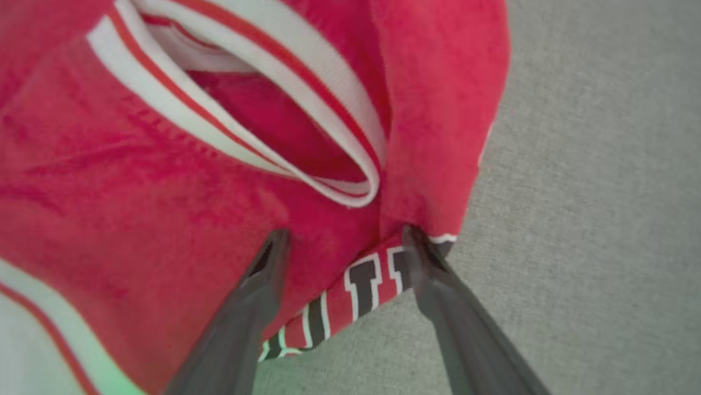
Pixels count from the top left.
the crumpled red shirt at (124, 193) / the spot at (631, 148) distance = 26.5 cm
